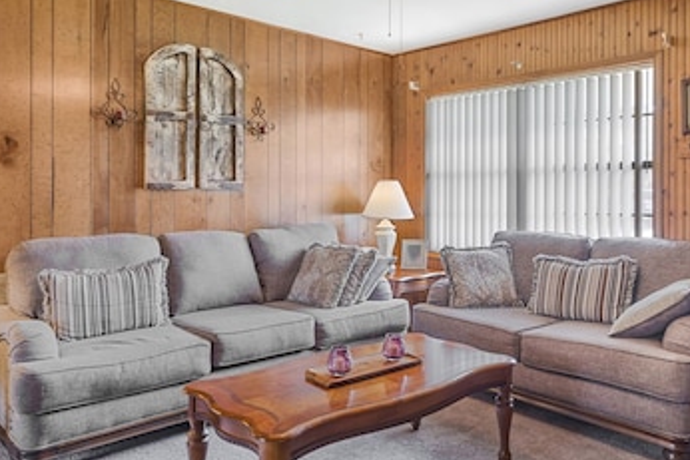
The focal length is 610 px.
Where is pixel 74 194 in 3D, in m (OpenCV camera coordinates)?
(-1.63, -0.22, 3.75)

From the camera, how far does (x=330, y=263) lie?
158 inches

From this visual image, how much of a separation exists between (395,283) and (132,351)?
2.09 metres

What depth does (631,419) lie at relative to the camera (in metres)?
2.90

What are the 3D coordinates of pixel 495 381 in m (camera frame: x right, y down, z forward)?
(0.67, 0.67, 2.68)

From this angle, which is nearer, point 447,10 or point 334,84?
point 447,10

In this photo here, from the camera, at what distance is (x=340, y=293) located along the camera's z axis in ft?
12.7

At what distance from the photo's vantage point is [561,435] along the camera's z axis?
311 cm

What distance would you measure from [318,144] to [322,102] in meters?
0.35

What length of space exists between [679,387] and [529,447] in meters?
0.75

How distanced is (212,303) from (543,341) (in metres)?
2.00

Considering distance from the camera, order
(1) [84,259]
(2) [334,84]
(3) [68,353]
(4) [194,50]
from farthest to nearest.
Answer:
(2) [334,84], (4) [194,50], (1) [84,259], (3) [68,353]

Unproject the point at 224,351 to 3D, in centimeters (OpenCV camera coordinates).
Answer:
(-62, 63, 324)

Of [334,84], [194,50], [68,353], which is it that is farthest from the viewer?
[334,84]

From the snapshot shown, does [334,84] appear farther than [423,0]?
Yes

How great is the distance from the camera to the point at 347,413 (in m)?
2.13

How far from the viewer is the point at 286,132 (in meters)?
4.73

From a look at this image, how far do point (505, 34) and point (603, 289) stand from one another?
2207mm

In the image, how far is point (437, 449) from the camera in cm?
297

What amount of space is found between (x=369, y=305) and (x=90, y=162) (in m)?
1.97

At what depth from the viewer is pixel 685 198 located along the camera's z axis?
367cm

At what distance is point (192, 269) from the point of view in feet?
12.6

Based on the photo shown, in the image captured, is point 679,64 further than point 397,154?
No
